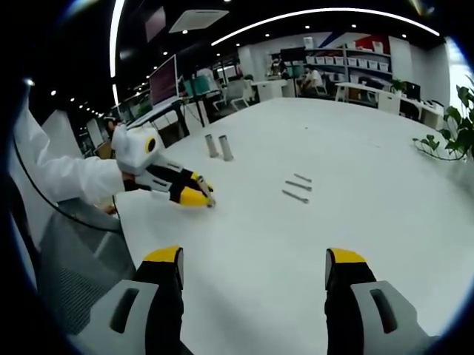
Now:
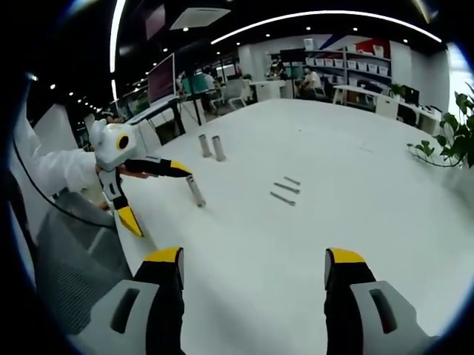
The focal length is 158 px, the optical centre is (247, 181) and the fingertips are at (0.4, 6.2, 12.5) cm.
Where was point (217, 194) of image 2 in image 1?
[227, 193]
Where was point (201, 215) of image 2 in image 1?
[211, 215]
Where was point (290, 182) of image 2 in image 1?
[301, 179]
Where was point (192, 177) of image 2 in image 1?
[201, 177]
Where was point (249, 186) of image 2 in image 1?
[259, 185]
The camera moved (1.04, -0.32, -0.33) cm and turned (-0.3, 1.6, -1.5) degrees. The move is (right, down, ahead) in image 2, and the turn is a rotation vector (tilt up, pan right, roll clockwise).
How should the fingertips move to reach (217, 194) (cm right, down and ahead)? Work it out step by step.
In image 1: (227, 193)
Lens distortion: small
Without the rotation = (227, 193) rotated by (0.3, -1.6, 1.5) degrees = (222, 192)
Disparity in x = 222 - 217 = 5 px, too small to triangulate
Depth by eye ≈ 30.3 cm
Right of the camera = (x - centre x) * depth / focal length = (217 - 247) * 30.3 / 158 = -5.8 cm
Down from the camera = (y - centre y) * depth / focal length = (194 - 181) * 30.3 / 158 = 2.5 cm
Offset = (right, down, depth) - fingertips = (-5.8, 2.5, 30.3) - (0.4, 6.2, 12.5) = (-6.2, -3.7, 17.8) cm
Between the fingers? no
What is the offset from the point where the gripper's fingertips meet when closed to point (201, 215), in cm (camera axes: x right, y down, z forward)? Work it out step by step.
In image 1: (211, 215)
Lens distortion: small
Without the rotation = (211, 215) rotated by (0.3, -1.6, 1.5) degrees = (205, 213)
Disparity in x = 205 - 201 = 4 px, too small to triangulate
Depth by eye ≈ 26.4 cm
Right of the camera ≈ -8.1 cm
Down from the camera ≈ 6.0 cm
Offset = (right, down, depth) - fingertips = (-8.1, 6.0, 26.4) - (0.4, 6.2, 12.5) = (-8.5, -0.2, 13.9) cm
Between the fingers? no
